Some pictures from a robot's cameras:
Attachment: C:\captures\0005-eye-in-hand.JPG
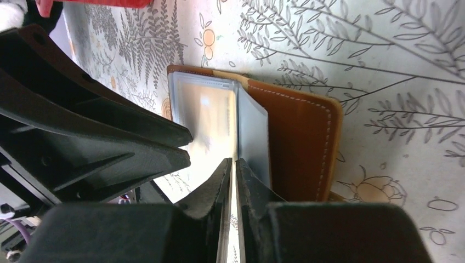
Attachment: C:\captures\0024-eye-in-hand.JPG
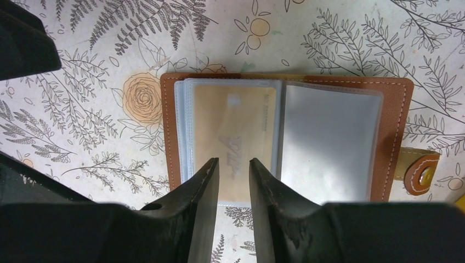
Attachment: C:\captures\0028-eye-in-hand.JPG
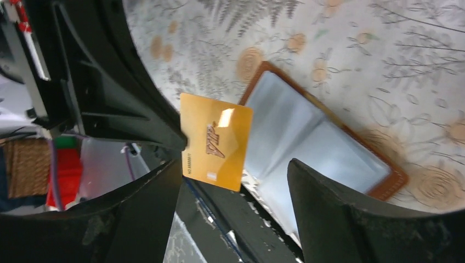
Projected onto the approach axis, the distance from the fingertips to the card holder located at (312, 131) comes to 1.9 inches.
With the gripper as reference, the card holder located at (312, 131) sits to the right.
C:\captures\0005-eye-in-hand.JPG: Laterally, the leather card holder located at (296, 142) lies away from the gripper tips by 1.2 inches to the right.
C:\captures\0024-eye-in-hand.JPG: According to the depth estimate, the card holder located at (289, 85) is 6.0 inches from the camera.
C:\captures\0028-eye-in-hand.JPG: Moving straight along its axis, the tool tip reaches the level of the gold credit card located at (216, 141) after 1.2 inches.
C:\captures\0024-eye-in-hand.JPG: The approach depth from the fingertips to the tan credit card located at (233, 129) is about 1.0 inches.
